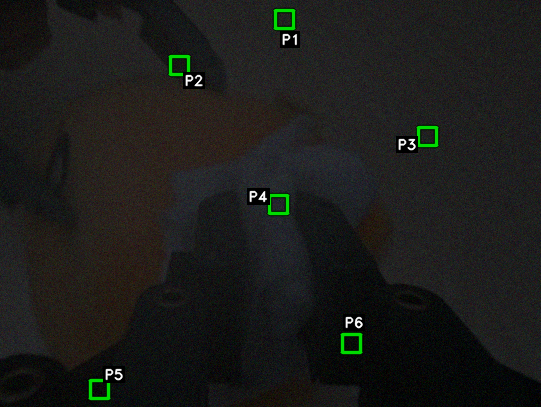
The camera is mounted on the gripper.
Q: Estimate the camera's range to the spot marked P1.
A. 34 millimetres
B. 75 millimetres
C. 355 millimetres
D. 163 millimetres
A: C
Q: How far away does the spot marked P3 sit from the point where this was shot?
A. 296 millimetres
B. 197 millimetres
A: A
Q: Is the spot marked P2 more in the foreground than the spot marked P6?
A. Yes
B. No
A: B
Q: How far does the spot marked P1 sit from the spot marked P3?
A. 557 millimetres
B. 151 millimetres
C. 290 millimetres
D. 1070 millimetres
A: B
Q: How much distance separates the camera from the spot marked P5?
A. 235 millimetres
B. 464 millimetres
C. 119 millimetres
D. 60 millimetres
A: D
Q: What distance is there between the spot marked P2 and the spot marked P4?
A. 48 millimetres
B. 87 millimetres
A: B
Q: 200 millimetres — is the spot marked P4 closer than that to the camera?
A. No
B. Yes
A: B
